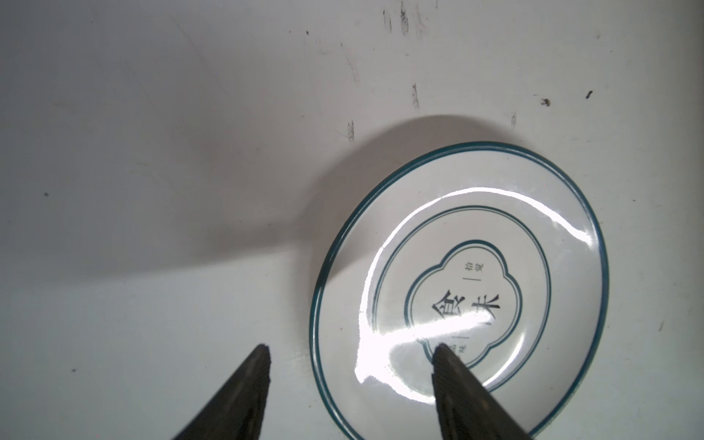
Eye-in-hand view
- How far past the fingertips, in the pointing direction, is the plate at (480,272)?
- Close to 59mm.
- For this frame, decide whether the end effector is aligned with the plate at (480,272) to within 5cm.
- no
